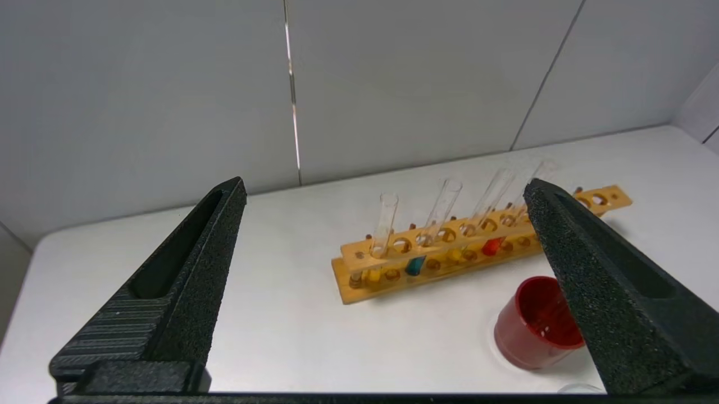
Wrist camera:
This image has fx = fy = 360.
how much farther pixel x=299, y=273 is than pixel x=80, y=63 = 11.7cm
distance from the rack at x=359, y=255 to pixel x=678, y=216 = 55.6cm
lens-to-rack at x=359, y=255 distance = 41.8cm
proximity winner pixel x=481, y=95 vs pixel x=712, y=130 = pixel x=481, y=95
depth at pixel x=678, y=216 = 59.1cm
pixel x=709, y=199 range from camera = 61.9cm
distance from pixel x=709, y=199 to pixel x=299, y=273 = 70.5cm
